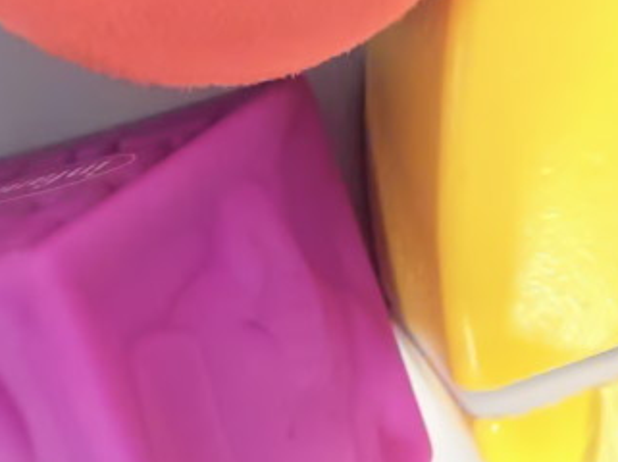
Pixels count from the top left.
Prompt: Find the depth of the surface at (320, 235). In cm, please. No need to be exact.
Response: 12 cm

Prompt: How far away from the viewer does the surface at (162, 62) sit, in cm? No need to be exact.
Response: 8 cm

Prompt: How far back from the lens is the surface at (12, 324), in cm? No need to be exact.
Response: 8 cm

